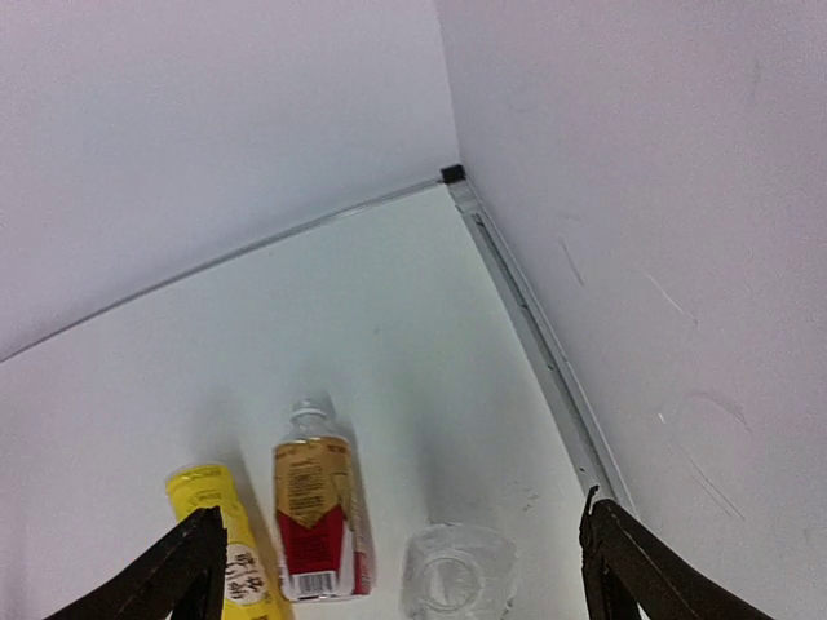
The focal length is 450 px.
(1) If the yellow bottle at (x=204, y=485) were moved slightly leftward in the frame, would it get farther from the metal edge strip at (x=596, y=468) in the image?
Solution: Yes.
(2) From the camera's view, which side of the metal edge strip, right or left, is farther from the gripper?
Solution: Right.
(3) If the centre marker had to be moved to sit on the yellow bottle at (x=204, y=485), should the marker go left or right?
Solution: Left.
